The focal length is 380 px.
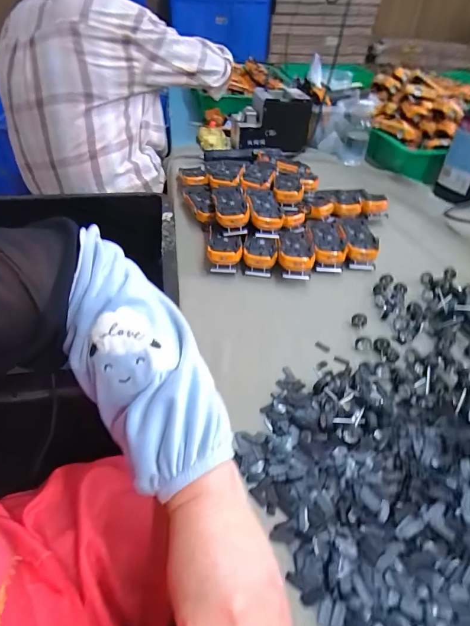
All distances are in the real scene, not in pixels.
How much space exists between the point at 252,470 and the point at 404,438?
0.519ft

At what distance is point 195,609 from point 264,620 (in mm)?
40

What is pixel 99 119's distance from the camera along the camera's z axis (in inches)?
31.75

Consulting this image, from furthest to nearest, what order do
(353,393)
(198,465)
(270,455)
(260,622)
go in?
(353,393)
(270,455)
(198,465)
(260,622)

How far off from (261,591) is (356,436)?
0.189 m

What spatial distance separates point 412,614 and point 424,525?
63 mm

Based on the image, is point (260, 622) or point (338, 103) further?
point (338, 103)

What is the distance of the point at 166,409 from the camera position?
0.876ft

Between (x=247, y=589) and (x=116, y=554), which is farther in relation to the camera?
(x=116, y=554)

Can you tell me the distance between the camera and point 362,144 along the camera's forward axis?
3.170 feet

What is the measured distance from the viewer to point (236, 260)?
579 millimetres

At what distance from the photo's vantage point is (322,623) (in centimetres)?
28.4

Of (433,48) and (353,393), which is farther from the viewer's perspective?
(433,48)

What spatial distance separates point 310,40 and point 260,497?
8.011 ft

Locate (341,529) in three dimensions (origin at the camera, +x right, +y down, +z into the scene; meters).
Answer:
(0.088, 0.180, 0.327)

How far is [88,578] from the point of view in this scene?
361 mm

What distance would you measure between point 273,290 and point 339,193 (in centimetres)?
29.6

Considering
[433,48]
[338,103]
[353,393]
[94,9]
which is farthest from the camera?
[433,48]

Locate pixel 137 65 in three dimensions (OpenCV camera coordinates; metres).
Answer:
(-0.218, -0.550, 0.818)

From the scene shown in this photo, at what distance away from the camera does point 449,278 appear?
599 mm

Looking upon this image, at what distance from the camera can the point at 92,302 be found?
29.1cm

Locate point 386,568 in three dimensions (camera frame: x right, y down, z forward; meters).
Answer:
(0.117, 0.197, 0.305)

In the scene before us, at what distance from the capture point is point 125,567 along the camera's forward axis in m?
0.387
